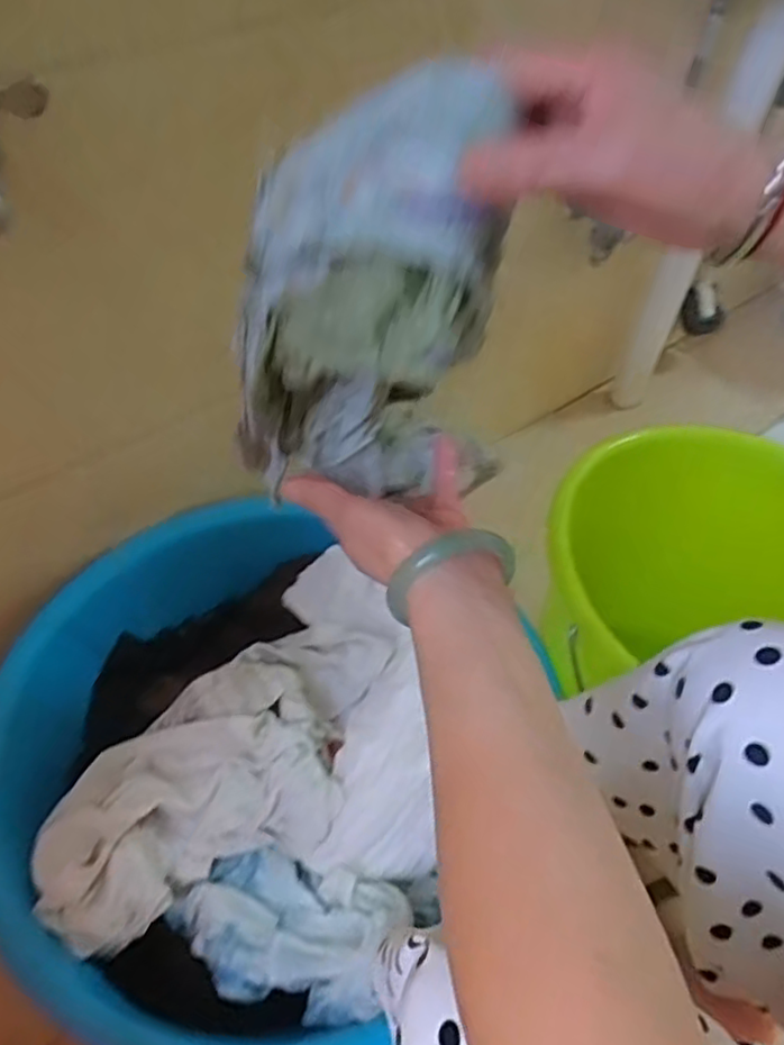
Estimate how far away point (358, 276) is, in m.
0.322
